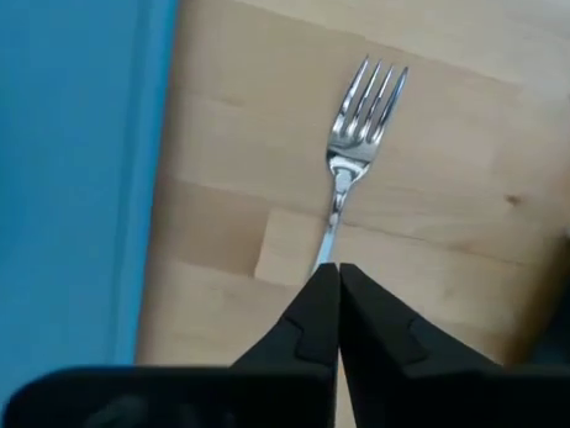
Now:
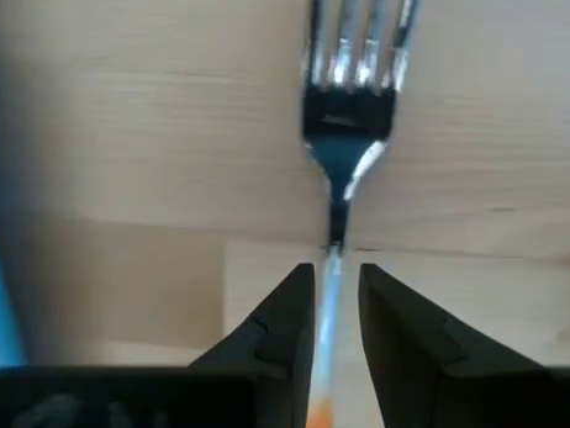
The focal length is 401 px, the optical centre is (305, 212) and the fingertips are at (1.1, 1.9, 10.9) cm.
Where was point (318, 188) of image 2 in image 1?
[328, 184]
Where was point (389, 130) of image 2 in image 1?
[371, 162]
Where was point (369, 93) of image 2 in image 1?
[364, 141]
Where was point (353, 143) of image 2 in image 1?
[351, 165]
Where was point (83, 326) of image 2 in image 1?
[169, 249]
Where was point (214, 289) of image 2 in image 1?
[257, 236]
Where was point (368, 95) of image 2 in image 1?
[364, 142]
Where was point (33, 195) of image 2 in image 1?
[167, 166]
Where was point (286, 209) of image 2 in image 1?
[308, 194]
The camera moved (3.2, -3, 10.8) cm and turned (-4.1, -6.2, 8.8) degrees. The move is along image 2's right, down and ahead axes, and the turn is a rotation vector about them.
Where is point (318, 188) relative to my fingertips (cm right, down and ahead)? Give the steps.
Same point in image 1: (328, 184)
Lens distortion: small
With the camera's turn undone = (328, 184) rotated by (4.1, 6.2, -8.8) degrees = (365, 148)
Shift in x = 365 - 318 = 47 px
Pixels from centre = 365 - 305 = 60 px
Depth = (focal length × move right - pixels from centre × move ahead) / shift = (401 × 3.2 - 60 × 10.8) / 47 = (1283.2 - 648) / 47 = 635.2 / 47 = 13.5 cm
Right of the camera = (x - centre x) × depth / focal length = (318 - 305) × 13.5 / 401 = 0.4 cm
Down from the camera = (y - centre y) × depth / focal length = (188 - 212) × 13.5 / 401 = -0.8 cm
Offset = (right, down, depth) - fingertips = (0.4, -0.8, 13.5) - (1.1, 1.9, 10.9) = (-0.7, -2.7, 2.6) cm
Would closing now pinch that exact spot? no
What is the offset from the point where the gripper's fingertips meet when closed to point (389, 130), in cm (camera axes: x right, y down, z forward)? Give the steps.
Same point in image 1: (371, 162)
Lens distortion: small
With the camera's turn undone = (371, 162) rotated by (4.1, 6.2, -8.8) degrees = (406, 118)
Shift in x = 406 - 389 = 17 px
Pixels from centre = 406 - 305 = 101 px
Depth = (focal length × move right - pixels from centre × move ahead) / shift = (401 × 3.2 - 101 × 10.8) / 17 = (1283.2 - 1090.8) / 17 = 192.4 / 17 = 11.3 cm
Right of the camera = (x - centre x) × depth / focal length = (389 - 305) × 11.3 / 401 = 2.4 cm
Down from the camera = (y - centre y) × depth / focal length = (130 - 212) × 11.3 / 401 = -2.3 cm
Offset = (right, down, depth) - fingertips = (2.4, -2.3, 11.3) - (1.1, 1.9, 10.9) = (1.3, -4.2, 0.4) cm
Would closing now pinch that exact spot? no
